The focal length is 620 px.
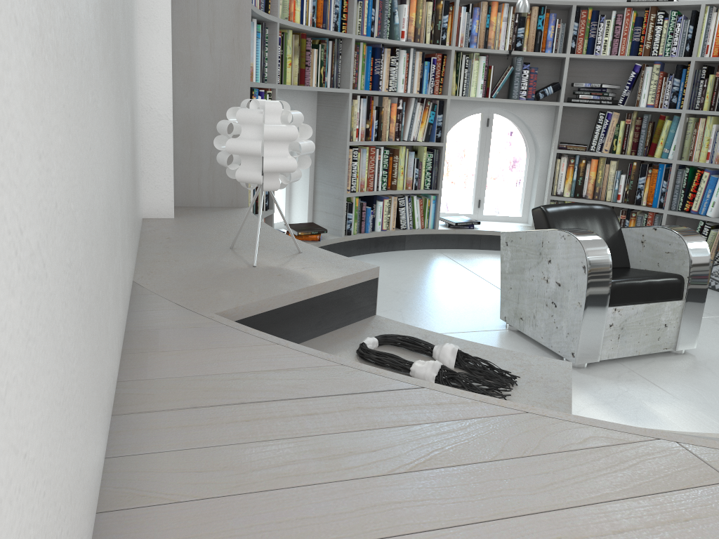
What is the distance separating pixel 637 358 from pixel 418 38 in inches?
114

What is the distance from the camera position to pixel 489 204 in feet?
106

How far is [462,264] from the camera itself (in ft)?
16.0

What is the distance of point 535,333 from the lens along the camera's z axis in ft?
10.9

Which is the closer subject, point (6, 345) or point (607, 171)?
point (6, 345)

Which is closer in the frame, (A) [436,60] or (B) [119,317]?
(B) [119,317]

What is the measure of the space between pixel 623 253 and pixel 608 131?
185 centimetres

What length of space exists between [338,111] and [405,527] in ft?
13.3

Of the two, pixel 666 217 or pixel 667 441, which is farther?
pixel 666 217

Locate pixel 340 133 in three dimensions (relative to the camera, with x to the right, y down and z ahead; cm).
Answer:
(-14, -88, 466)

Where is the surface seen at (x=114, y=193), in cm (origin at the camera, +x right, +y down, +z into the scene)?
(-48, -11, 122)

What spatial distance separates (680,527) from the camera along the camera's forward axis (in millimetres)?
871

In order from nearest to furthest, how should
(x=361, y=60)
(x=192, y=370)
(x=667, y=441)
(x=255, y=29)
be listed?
(x=667, y=441) → (x=192, y=370) → (x=255, y=29) → (x=361, y=60)

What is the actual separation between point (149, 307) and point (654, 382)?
2435 millimetres

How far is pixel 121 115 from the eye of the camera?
1.44 m

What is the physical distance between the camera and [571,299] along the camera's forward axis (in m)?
3.04

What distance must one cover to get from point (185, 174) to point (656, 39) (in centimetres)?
380

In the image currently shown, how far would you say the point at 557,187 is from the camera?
5269 millimetres

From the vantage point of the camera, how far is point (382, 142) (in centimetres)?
486

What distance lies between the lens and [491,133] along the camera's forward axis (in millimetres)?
5611

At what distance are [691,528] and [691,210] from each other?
4.48 metres

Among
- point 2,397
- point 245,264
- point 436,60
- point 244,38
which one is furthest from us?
point 436,60

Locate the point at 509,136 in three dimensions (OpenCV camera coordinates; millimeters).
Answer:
(7621, -5815, 31642)
